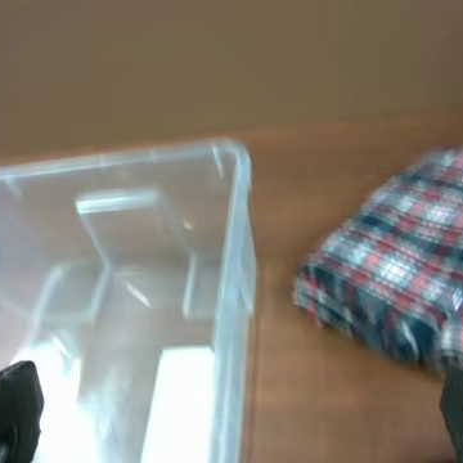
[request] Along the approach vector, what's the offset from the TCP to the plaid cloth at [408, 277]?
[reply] Roughly 208 millimetres ahead of the tips.
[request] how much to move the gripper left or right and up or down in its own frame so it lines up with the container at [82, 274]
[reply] Move the gripper 194 millimetres left and 170 millimetres down.
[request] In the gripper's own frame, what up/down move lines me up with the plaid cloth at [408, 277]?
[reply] Move 96 millimetres down.
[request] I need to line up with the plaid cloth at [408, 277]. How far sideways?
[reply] Around 120 millimetres right.
